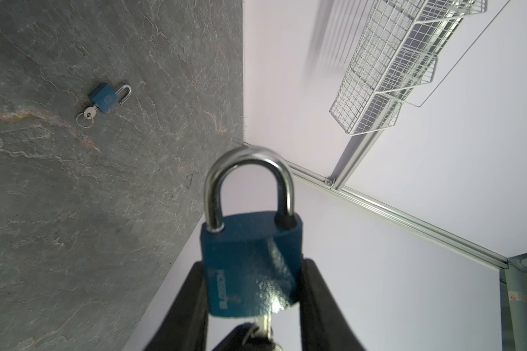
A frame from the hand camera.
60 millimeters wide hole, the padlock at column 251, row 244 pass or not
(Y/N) Y
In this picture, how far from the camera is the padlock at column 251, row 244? 78 millimeters
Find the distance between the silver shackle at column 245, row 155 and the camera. 78 millimeters
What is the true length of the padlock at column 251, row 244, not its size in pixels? 59 millimeters
